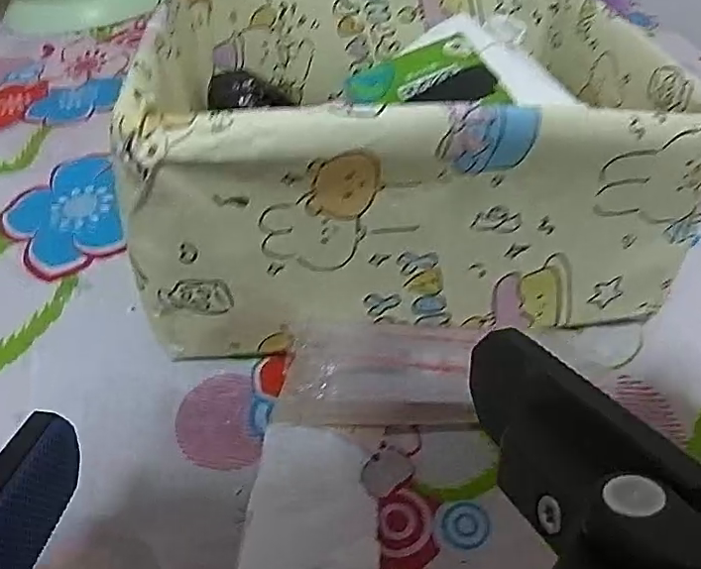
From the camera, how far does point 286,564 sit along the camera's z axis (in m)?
0.149

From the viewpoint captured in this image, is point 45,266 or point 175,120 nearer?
point 175,120

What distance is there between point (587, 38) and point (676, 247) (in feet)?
0.357

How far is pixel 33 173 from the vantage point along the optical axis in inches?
11.68

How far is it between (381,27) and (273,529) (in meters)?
0.231

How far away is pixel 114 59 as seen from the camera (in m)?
0.401

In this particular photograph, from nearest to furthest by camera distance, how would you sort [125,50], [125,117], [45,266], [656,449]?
[656,449] < [125,117] < [45,266] < [125,50]

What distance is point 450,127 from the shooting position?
15.4 centimetres

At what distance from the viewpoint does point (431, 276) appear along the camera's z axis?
0.196m

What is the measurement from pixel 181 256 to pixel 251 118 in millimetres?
47

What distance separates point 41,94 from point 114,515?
1.013 ft

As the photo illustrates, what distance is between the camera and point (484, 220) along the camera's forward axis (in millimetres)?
183

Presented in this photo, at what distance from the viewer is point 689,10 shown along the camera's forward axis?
0.681 m

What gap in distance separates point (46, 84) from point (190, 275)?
0.289 m

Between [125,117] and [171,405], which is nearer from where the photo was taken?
[125,117]

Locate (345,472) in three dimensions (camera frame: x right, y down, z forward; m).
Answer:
(-0.001, 0.056, 0.177)

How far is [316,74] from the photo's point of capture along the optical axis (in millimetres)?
291

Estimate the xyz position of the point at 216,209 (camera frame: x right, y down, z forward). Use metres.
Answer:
(-0.036, -0.020, 0.161)

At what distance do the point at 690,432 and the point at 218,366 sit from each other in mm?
179

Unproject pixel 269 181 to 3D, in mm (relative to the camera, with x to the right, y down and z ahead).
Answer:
(-21, -27, 159)

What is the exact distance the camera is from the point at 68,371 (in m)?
0.210

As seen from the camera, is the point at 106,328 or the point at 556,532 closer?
the point at 556,532

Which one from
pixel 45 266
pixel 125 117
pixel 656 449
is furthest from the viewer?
pixel 45 266
